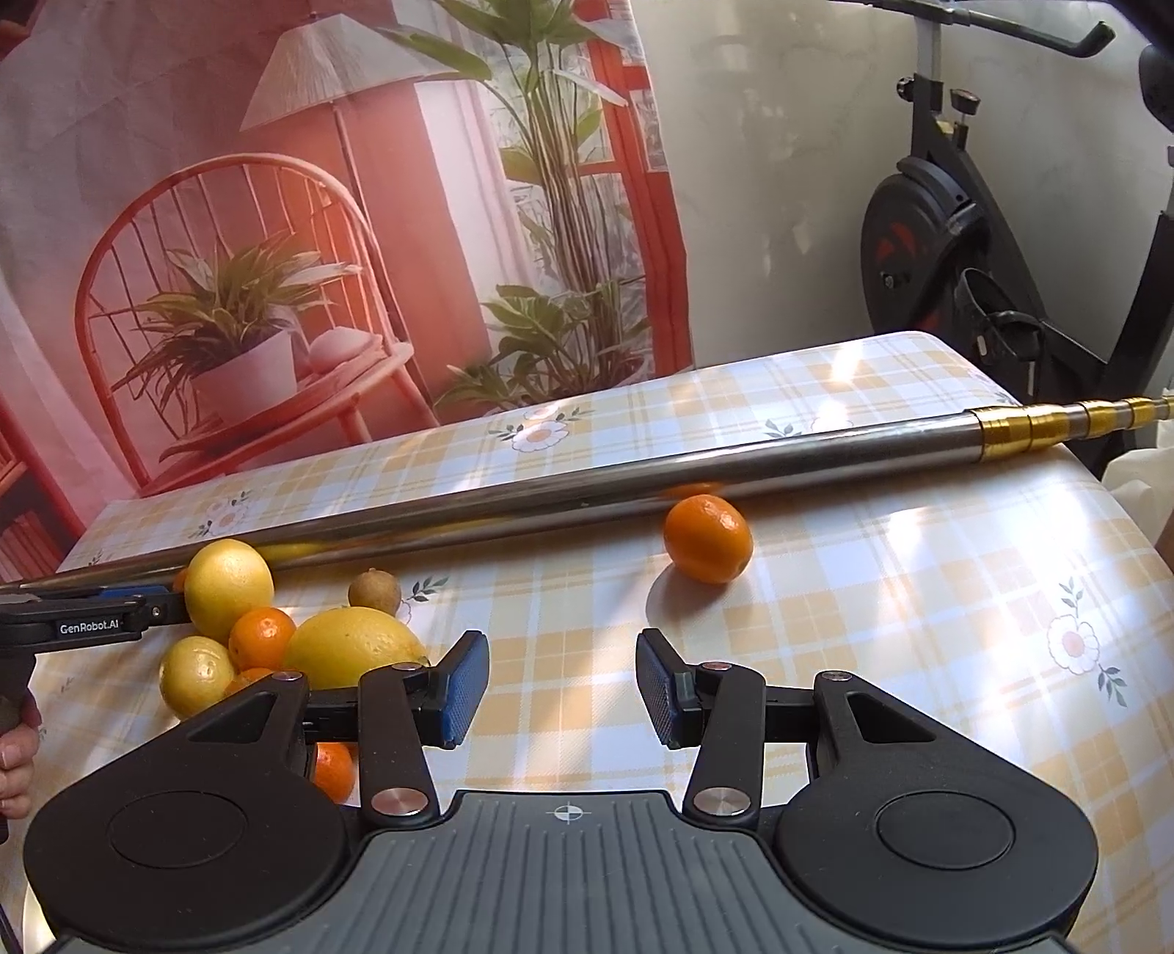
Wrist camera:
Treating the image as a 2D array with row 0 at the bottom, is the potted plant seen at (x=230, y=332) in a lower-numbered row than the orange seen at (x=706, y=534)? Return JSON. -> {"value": "no"}
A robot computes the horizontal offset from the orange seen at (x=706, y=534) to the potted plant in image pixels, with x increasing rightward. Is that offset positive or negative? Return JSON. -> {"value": "negative"}
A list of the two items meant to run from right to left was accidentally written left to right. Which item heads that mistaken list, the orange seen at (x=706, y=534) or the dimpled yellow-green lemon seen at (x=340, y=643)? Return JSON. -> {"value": "the dimpled yellow-green lemon"}
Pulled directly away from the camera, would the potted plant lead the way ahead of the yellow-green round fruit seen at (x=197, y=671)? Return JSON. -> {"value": "yes"}
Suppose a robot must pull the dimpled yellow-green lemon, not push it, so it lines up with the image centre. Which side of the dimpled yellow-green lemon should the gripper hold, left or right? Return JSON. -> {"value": "right"}
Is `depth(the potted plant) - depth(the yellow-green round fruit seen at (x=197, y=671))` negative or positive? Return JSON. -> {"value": "positive"}
